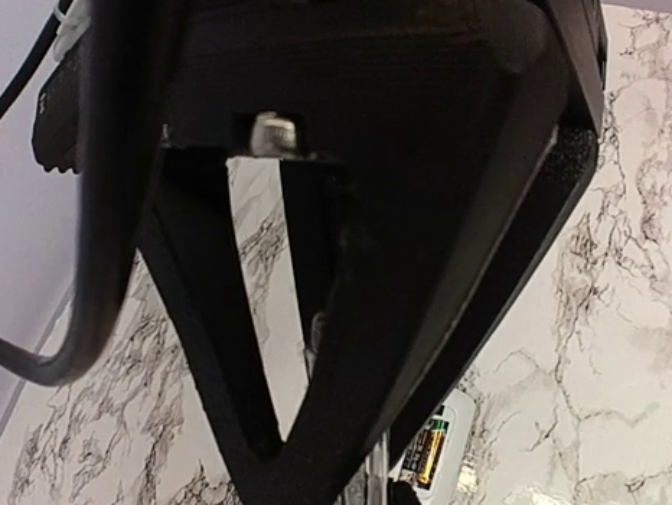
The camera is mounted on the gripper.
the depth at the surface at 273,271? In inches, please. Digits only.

16.7

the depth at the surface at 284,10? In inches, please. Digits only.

1.7

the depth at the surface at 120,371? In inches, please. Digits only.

17.0

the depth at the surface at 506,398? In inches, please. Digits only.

11.8

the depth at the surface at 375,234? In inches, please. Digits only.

1.8

